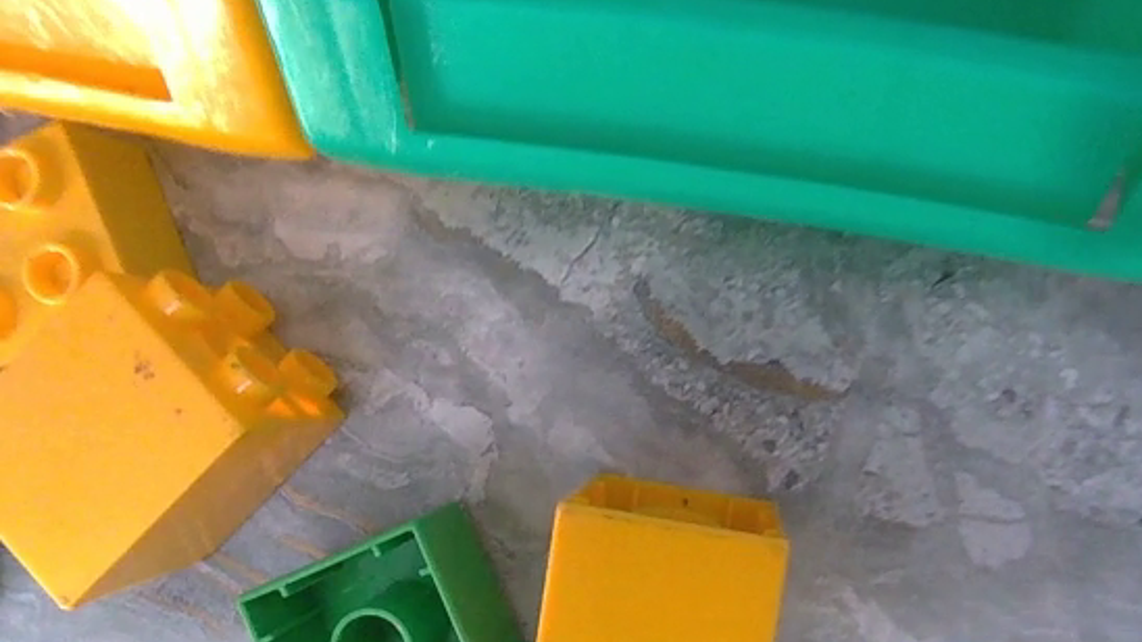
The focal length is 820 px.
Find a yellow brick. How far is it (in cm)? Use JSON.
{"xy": [155, 407], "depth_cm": 11.3}
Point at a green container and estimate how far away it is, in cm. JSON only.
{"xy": [1072, 78], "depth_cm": 9.2}
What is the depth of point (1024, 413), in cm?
13.6
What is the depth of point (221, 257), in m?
0.146
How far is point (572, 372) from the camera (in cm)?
14.1
